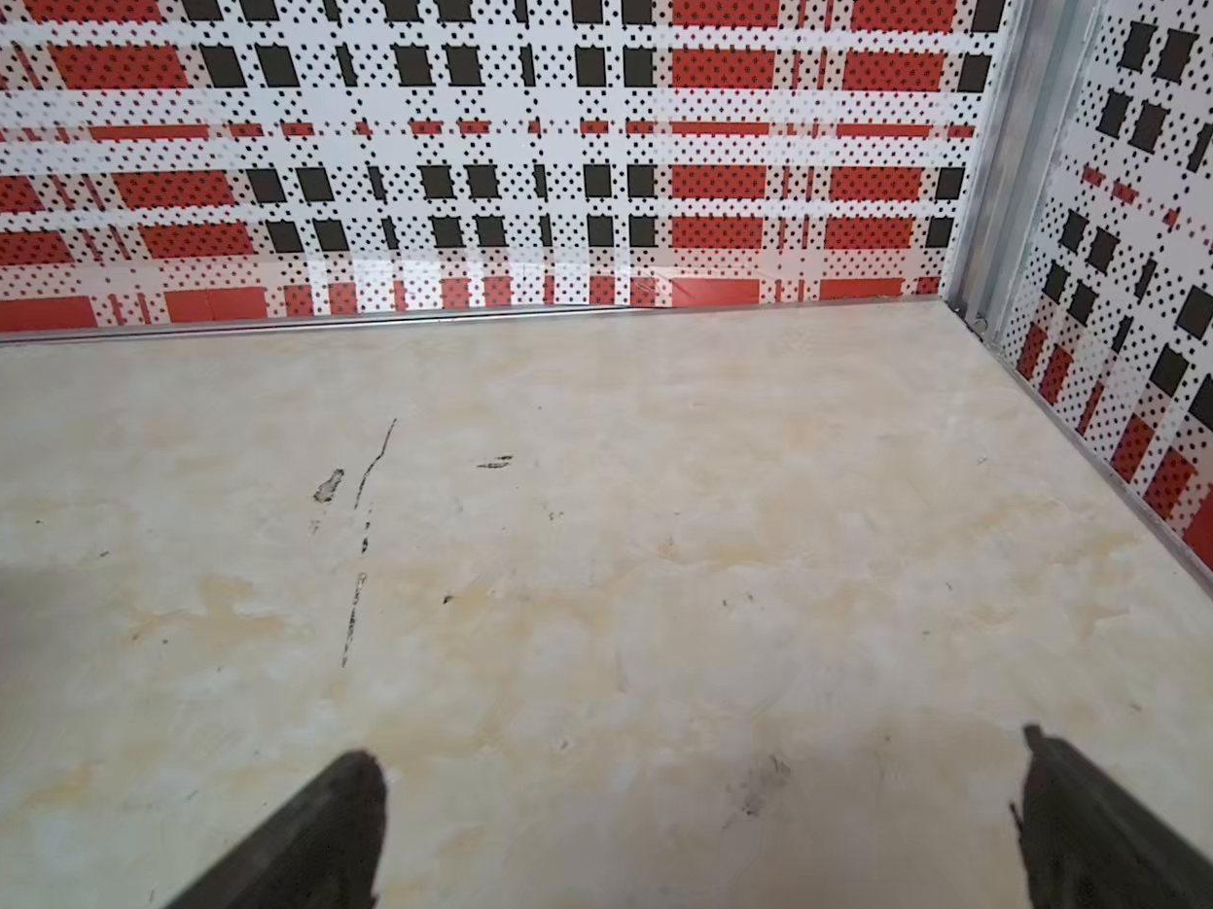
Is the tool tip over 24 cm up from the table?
No

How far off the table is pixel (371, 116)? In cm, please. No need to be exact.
About 13 cm

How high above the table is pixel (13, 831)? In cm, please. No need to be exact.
About 0 cm

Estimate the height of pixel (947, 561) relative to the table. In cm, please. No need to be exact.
About 0 cm

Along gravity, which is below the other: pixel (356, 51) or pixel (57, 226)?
Pixel (57, 226)

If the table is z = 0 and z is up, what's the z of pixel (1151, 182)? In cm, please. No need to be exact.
About 11 cm

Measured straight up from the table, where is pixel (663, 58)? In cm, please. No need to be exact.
About 16 cm

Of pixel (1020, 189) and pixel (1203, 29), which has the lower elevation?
Pixel (1020, 189)

